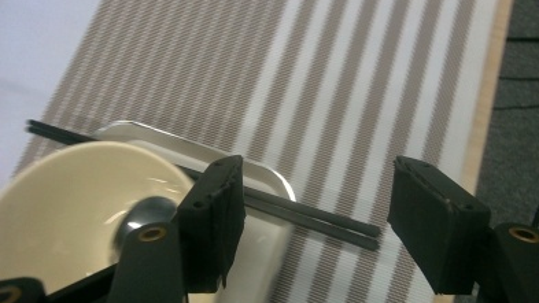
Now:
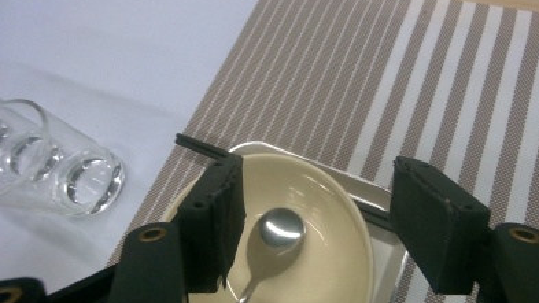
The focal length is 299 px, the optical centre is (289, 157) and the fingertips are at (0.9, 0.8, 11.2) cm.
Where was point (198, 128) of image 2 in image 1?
[61, 110]
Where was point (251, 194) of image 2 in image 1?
[122, 182]
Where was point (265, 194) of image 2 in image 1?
[137, 182]
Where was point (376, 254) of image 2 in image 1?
[258, 236]
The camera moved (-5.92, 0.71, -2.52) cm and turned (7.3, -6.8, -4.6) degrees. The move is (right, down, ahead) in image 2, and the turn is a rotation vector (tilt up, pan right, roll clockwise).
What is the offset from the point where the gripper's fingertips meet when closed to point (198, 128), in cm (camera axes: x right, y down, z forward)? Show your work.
In image 1: (61, 110)
Lens distortion: small
Corrected for the turn = (61, 110) rotated by (-7.3, 6.8, 4.6) degrees = (118, 135)
Disparity in x = 118 − 198 = -80 px
Pixels from centre = 118 − 289 = -171 px
Depth = (focal length × move right − pixels from centre × move ahead) ÷ disparity = (299 × (-5.92) − (-171) × (-2.52)) ÷ (-80) = (-1770.08 − 430.92) ÷ (-80) = -2201 ÷ (-80) = 27.5 cm
Right of the camera = (x − centre x) × depth ÷ focal length = (198 − 289) × 27.5 ÷ 299 = -8.4 cm
Down from the camera = (y − centre y) × depth ÷ focal length = (128 − 157) × 27.5 ÷ 299 = -2.7 cm
Offset = (right, down, depth) − fingertips = (-8.4, -2.7, 27.5) − (0.9, 0.8, 11.2) = (-9.3, -3.5, 16.3) cm
Would the fingertips close on that exact spot? no
